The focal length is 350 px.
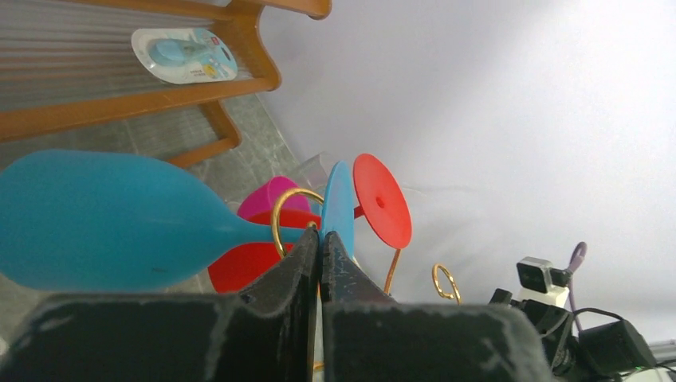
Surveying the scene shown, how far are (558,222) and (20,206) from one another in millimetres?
823

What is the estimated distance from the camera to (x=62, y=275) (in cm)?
15.0

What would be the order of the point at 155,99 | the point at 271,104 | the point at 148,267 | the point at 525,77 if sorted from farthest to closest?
the point at 271,104 → the point at 525,77 → the point at 155,99 → the point at 148,267

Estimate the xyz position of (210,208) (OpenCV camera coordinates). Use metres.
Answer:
(-0.065, 0.008, 0.176)

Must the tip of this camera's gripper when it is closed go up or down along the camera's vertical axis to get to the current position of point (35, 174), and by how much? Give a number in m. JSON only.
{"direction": "up", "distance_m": 0.026}

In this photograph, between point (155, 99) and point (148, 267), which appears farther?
point (155, 99)

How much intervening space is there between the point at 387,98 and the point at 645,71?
0.447 meters

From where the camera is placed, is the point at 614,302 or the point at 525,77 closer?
the point at 525,77

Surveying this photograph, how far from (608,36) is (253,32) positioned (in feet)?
1.950

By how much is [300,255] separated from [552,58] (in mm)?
699

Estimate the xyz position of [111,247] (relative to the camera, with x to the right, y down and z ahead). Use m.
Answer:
(-0.102, 0.024, 0.154)

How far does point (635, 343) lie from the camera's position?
0.418 meters

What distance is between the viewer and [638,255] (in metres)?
0.676

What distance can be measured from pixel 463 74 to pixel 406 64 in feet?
0.376

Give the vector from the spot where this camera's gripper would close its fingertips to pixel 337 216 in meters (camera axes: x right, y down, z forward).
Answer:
(0.006, -0.006, 0.014)

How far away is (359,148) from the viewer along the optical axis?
0.812 m

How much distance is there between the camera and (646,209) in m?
0.645

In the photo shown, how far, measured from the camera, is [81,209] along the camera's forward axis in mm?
152

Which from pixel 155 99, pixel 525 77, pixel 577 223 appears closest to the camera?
pixel 155 99

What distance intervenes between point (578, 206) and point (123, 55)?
0.802 meters

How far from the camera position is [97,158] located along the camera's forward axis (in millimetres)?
172

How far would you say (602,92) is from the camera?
23.88 inches

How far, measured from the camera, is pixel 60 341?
32 millimetres

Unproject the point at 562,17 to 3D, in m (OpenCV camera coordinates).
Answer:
(0.391, -0.306, 0.590)

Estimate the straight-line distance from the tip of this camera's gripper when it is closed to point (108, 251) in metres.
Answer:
0.097

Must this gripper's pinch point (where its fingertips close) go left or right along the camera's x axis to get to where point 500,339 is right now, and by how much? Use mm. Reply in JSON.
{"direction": "right", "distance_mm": 21}
